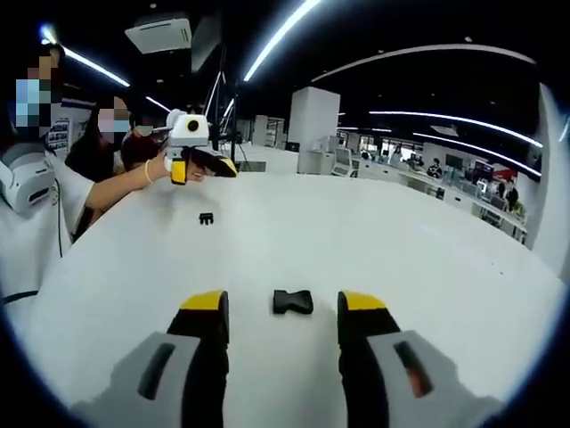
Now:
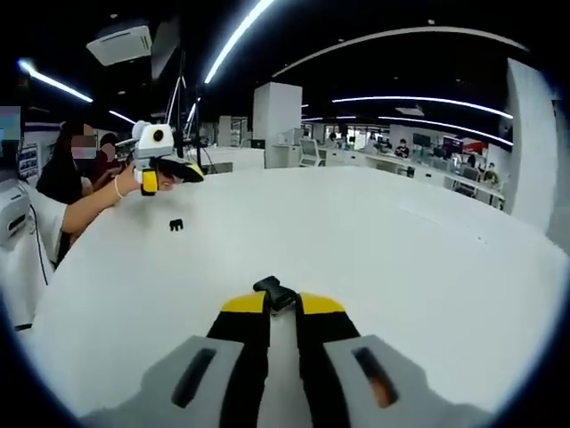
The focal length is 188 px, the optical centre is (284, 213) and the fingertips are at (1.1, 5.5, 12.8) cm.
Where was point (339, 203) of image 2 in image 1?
[370, 218]
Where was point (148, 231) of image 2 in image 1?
[174, 221]
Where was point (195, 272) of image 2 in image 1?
[219, 269]
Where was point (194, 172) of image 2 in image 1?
[227, 167]
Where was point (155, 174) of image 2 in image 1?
[185, 164]
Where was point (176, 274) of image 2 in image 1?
[199, 268]
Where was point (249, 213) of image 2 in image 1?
[280, 216]
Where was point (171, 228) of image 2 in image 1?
[201, 221]
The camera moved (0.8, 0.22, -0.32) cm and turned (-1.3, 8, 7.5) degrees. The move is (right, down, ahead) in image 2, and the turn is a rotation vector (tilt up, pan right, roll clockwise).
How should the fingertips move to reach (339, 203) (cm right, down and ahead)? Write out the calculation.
Same point in image 1: (370, 218)
Lens distortion: small
With the camera's turn undone = (370, 218) rotated by (1.3, -8, -7.5) degrees = (340, 205)
Disparity in y = 205 - 203 = 2 px, too small to triangulate
Depth: about 34.8 cm
Right of the camera: about 10.5 cm
Down from the camera: about -1.8 cm
From the fingertips = (right, down, depth) - fingertips = (10.5, -1.8, 34.8) - (1.1, 5.5, 12.8) = (9.4, -7.3, 22.0) cm
Between the fingers? no
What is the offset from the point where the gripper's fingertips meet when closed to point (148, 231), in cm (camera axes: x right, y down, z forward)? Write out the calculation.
Same point in image 1: (174, 221)
Lens distortion: too large to triangulate
Depth: about 21.4 cm
Right of the camera: about -19.3 cm
Down from the camera: about 2.6 cm
From the fingertips = (right, down, depth) - fingertips = (-19.3, 2.6, 21.4) - (1.1, 5.5, 12.8) = (-20.4, -2.9, 8.6) cm
Between the fingers? no
